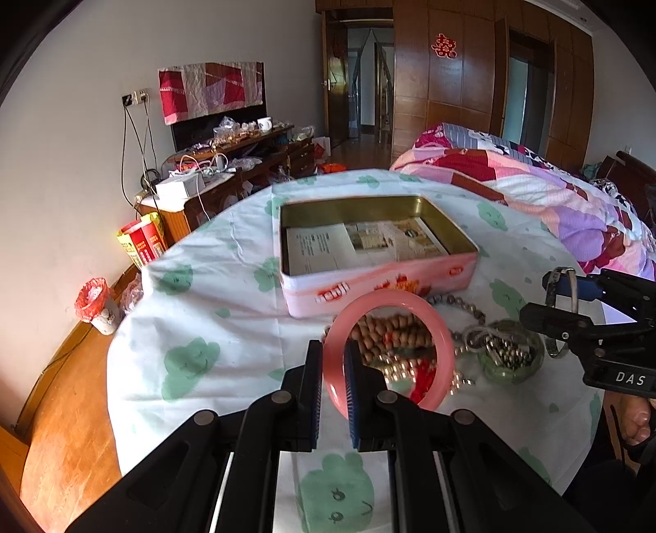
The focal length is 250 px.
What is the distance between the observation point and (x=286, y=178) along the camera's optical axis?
5.745 feet

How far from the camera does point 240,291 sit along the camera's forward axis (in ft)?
0.807

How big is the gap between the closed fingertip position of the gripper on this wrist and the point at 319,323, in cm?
9.0

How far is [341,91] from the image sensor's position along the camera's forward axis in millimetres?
2869

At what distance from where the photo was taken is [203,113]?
1.117m

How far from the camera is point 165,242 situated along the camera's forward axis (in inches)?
44.46

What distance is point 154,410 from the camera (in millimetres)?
141

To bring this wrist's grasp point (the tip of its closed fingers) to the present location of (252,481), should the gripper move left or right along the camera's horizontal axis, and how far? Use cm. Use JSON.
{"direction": "left", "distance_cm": 1.7}

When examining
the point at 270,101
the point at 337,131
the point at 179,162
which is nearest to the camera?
the point at 179,162

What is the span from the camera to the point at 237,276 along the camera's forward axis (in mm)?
262

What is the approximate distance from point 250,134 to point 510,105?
3.528 metres

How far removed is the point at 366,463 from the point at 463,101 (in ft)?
10.674

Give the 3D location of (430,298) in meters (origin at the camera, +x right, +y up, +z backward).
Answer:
(0.099, -0.016, -0.236)

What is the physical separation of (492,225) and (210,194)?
116.1cm

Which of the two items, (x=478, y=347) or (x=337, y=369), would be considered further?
(x=478, y=347)

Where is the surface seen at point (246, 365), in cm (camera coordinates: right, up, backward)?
(-6.5, -6.4, -17.9)

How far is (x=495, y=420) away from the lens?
13.7 cm

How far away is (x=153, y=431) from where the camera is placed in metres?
0.129

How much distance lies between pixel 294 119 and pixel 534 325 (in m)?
2.702

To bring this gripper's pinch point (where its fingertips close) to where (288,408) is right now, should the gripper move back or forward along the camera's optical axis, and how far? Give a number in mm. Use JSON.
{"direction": "back", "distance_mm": 60}

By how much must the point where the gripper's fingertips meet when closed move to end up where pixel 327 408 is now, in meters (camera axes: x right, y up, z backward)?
(-0.002, -0.052, -0.029)

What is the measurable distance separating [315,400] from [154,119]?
1.617m

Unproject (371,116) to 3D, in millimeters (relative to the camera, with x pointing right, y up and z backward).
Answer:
(805, 3268, -4135)

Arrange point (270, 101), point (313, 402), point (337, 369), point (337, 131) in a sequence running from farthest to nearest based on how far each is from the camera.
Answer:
point (337, 131) → point (270, 101) → point (337, 369) → point (313, 402)

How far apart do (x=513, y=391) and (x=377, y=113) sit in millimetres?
5085

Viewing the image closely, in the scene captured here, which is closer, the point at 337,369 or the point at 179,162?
the point at 337,369
